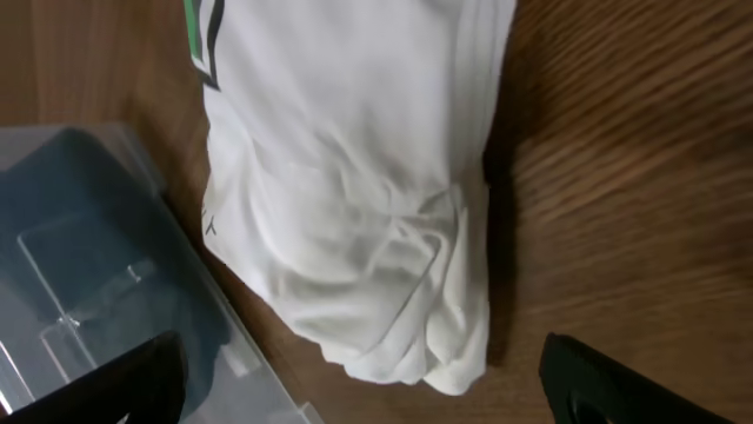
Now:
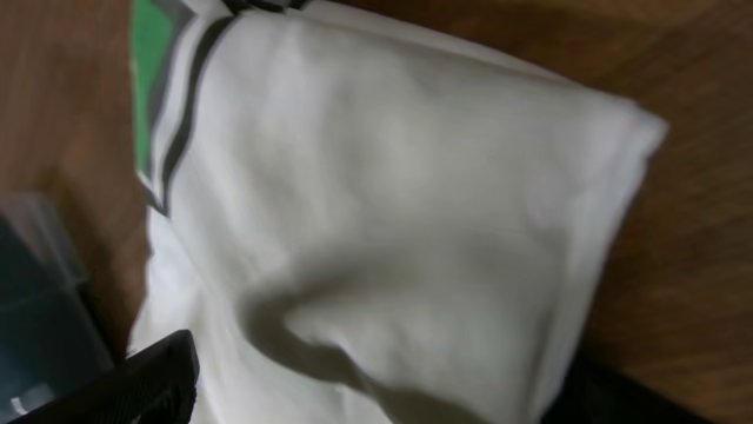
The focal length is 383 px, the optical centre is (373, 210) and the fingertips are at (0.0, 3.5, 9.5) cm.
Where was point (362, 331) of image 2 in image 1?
[344, 114]
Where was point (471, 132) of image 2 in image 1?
out of view
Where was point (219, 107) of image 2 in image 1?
out of view
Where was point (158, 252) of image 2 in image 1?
[213, 124]
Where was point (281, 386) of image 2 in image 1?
[304, 187]
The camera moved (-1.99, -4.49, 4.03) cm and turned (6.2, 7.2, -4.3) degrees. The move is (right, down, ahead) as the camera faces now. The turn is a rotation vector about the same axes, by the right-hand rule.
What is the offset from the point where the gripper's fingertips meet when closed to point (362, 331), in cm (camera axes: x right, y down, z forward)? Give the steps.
In image 1: (344, 114)
Lens distortion: small
With the camera's turn undone = (344, 114) rotated by (-6.2, -7.2, 4.3) degrees = (302, 152)
Parallax in y = 152 − 331 = -179 px
Pixels from centre = 152 − 210 = -58 px
Depth = (focal length × move down − pixels from centre × move ahead) ÷ parallax = (383 × (-4.49) − (-58) × 4.03) ÷ (-179) = (-1719.67 − (-233.74)) ÷ (-179) = -1485.93 ÷ (-179) = 8.3 cm
Right of the camera = (x − centre x) × depth ÷ focal length = (362 − 373) × 8.3 ÷ 383 = -0.2 cm
Down from the camera = (y − centre y) × depth ÷ focal length = (331 − 210) × 8.3 ÷ 383 = 2.6 cm
Offset = (right, down, depth) − fingertips = (-0.2, 2.6, 8.3) − (0.0, 3.5, 9.5) = (-0.2, -0.9, -1.2) cm
Between the fingers? maybe
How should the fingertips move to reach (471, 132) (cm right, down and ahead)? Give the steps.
In image 1: out of view, so can't triangulate
Estimated depth ≈ 7.5 cm
Right of the camera = (x − centre x) × depth ÷ focal length = (471 − 373) × 7.5 ÷ 383 = 1.9 cm
Down from the camera = (y − centre y) × depth ÷ focal length = (132 − 210) × 7.5 ÷ 383 = -1.5 cm
Offset = (right, down, depth) − fingertips = (1.9, -1.5, 7.5) − (0.0, 3.5, 9.5) = (1.9, -5.0, -2.0) cm
Between the fingers? no
